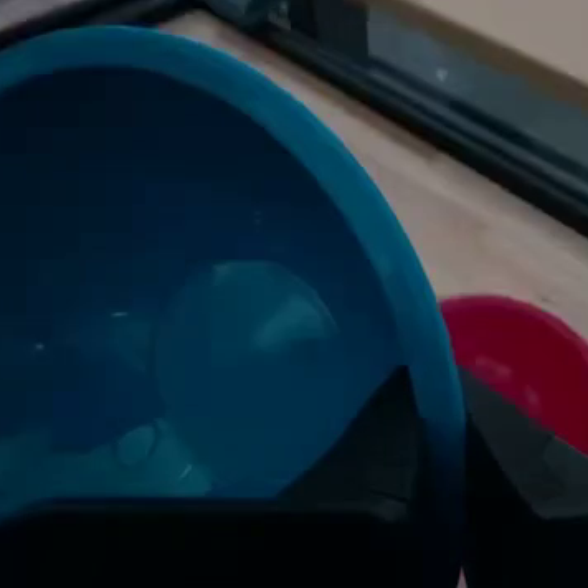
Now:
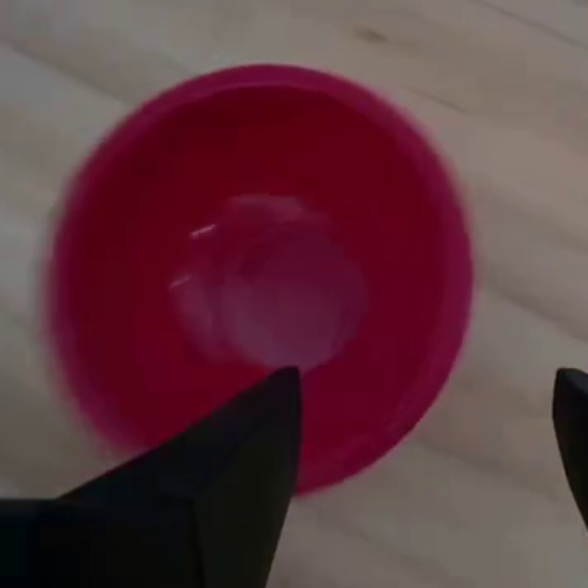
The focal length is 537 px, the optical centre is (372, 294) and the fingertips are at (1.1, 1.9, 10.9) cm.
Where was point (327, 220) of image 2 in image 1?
[524, 385]
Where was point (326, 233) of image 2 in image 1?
[522, 391]
